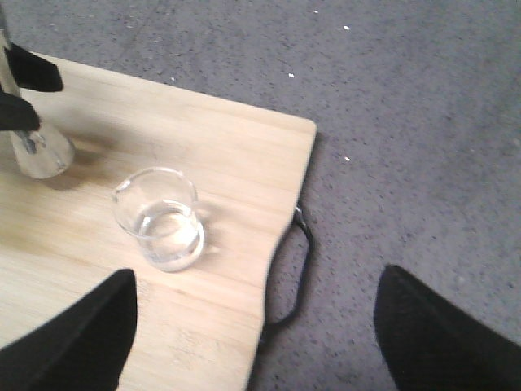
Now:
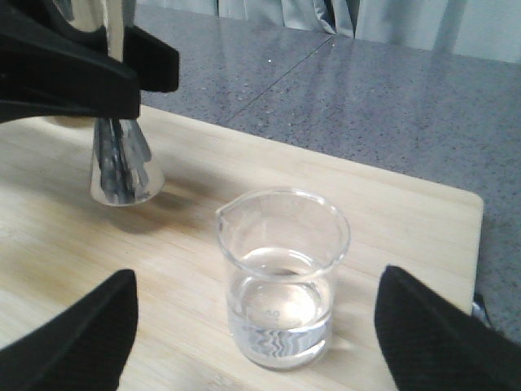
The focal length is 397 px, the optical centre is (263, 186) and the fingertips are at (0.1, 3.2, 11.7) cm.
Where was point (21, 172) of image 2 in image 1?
out of view
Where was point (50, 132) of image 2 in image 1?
out of view
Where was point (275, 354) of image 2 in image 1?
[172, 263]
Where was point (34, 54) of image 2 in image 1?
out of view
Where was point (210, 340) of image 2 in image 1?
[131, 260]
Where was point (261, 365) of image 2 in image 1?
[164, 270]
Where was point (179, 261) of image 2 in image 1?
[100, 208]
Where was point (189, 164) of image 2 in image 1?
[92, 118]
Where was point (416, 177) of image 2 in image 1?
[271, 110]
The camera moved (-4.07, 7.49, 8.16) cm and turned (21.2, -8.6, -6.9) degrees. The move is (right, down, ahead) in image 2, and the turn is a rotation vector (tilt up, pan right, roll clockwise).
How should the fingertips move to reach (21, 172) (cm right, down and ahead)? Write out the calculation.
Same point in image 1: out of view, so can't triangulate
Estimated depth ≈ 26.6 cm
Right of the camera ≈ -16.0 cm
Down from the camera ≈ -1.0 cm
From the fingertips = (right, down, depth) - fingertips = (-16.0, -1.0, 26.6) - (0.1, 3.2, 11.7) = (-16.1, -4.2, 14.9) cm
Between the fingers? no
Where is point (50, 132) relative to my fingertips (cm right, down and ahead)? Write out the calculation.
Same point in image 1: out of view, so can't triangulate
Estimated depth ≈ 30.6 cm
Right of the camera ≈ -16.2 cm
Down from the camera ≈ -4.1 cm
From the fingertips = (right, down, depth) - fingertips = (-16.2, -4.1, 30.6) - (0.1, 3.2, 11.7) = (-16.3, -7.3, 18.9) cm
Between the fingers? no
